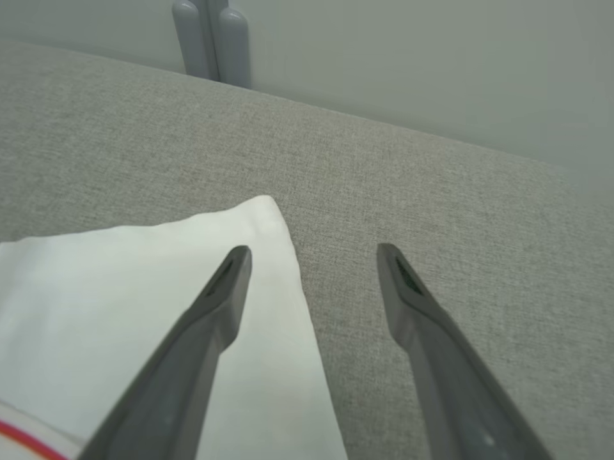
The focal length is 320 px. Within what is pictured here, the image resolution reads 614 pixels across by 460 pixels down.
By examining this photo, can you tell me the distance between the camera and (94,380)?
113 millimetres

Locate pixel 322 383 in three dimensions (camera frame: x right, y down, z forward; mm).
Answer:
(6, 62, 126)

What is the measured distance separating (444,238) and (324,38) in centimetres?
36.4

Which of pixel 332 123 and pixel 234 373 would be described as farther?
pixel 332 123

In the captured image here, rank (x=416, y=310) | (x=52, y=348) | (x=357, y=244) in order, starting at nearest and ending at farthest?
(x=416, y=310)
(x=52, y=348)
(x=357, y=244)

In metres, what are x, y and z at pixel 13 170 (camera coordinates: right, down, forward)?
(-0.141, -0.029, 0.144)

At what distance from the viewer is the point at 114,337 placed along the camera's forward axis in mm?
120

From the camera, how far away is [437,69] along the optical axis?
419 mm

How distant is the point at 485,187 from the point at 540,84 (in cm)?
33.1

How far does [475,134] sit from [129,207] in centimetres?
48.8

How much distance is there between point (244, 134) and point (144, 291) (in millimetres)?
101

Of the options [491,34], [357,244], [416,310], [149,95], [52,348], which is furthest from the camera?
[491,34]

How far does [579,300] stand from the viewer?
165 millimetres

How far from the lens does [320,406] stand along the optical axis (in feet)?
0.402

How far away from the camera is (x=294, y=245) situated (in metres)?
0.151

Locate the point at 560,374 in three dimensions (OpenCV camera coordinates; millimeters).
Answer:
(118, 67, 145)

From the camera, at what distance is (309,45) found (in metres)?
0.431

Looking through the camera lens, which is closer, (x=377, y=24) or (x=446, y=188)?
(x=446, y=188)

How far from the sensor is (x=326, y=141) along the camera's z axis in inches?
7.47

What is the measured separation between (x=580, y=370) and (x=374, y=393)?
0.344 feet

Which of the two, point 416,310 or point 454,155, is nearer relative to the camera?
point 416,310

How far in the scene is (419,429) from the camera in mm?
125

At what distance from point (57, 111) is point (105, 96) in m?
0.026
